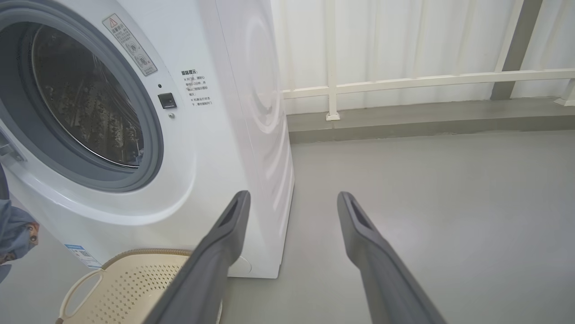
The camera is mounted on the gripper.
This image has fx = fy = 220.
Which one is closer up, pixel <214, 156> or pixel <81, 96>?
Pixel <214, 156>
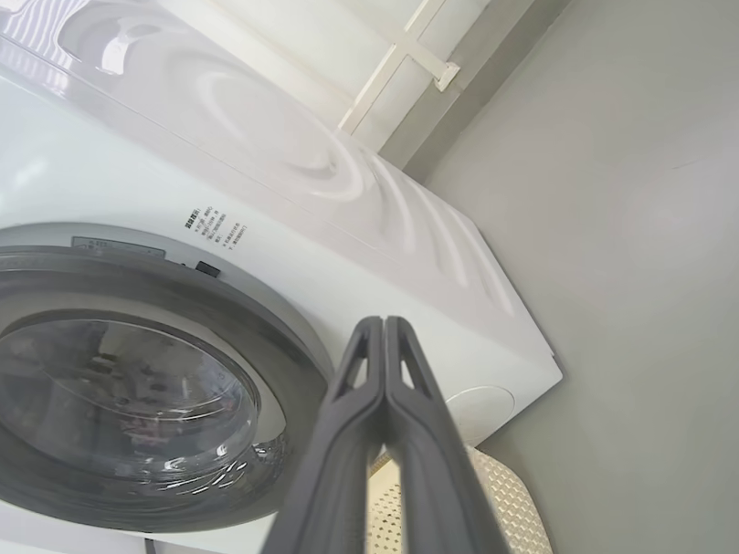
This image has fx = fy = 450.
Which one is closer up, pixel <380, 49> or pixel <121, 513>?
Pixel <121, 513>
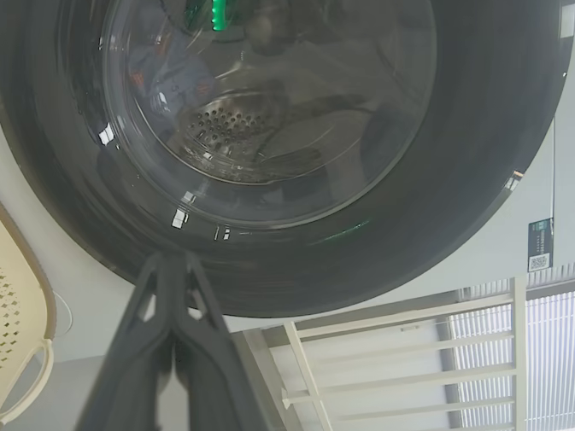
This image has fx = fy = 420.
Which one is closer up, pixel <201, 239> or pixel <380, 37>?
Pixel <380, 37>
